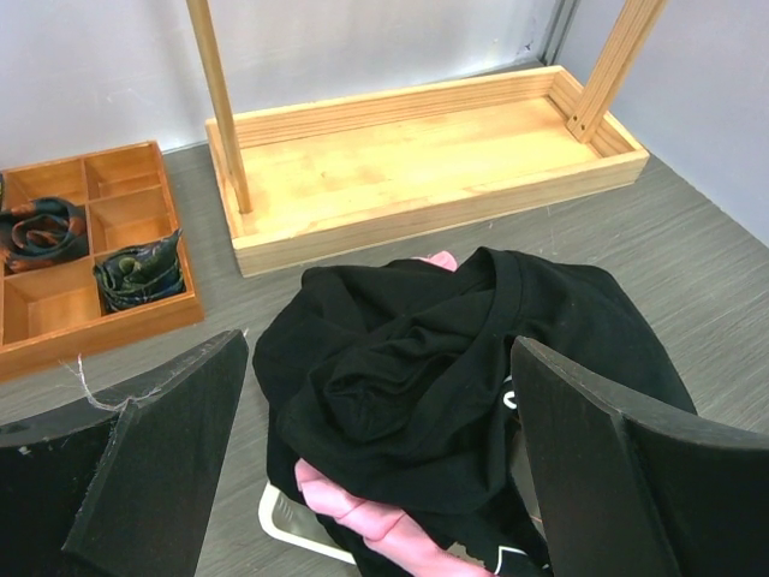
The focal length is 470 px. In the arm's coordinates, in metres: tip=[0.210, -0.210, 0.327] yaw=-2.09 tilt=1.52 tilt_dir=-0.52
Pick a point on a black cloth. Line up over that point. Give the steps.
Black cloth: pixel (382, 366)
Where the gripper would land: (363, 473)
Offset right in the image ~ 0.009 m
Offset up in the image ~ 0.059 m
Image right, in the arm's axes = (cos(yaw), sin(yaw)) = (cos(-2.09), sin(-2.09)) = (-0.496, -0.868)
Image up, in the arm's axes = (-sin(yaw), cos(yaw)) = (0.868, -0.496)
Move = offset right * image right + offset up * image up = 0.009 * (-0.496, -0.868) + 0.059 * (0.868, -0.496) = (0.047, -0.037) m
New position = tip + move = (0.210, -0.210) + (0.047, -0.037) = (0.257, -0.247) m
Distance to move = sqrt(0.047**2 + (-0.037)**2) = 0.060 m
Lined up to begin with (within 0.02 m)? 0.060 >= 0.02, so no
